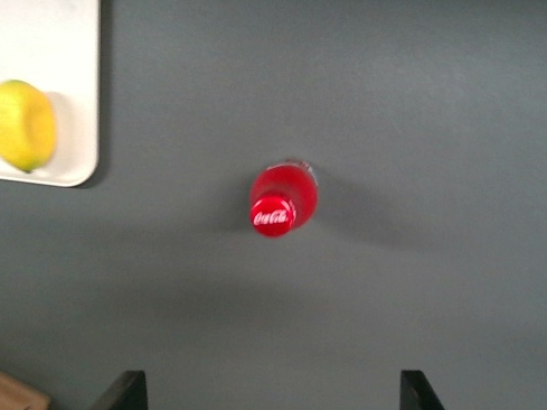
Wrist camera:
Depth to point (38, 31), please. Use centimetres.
approximately 42.9 cm

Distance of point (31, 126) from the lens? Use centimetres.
approximately 40.9 cm

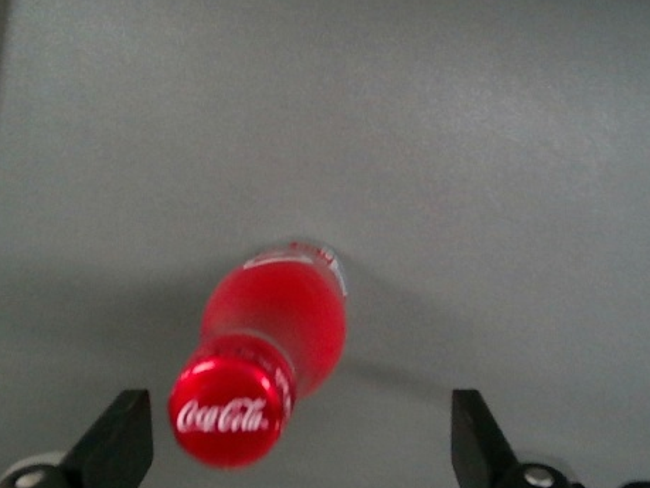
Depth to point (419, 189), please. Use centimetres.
approximately 29.8 cm

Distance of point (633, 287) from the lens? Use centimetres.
approximately 30.0 cm

